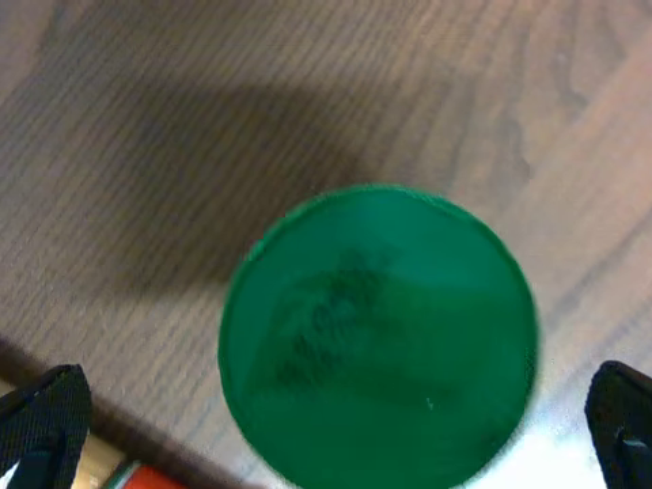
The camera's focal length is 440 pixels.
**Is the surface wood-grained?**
Yes, it has wood grain

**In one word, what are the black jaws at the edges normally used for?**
Gripping

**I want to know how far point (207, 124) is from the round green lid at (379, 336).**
~12.2 cm

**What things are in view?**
Green round object, wooden surface, black gripper tips, partly visible red and tan items

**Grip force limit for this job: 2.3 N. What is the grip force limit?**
2.3 N

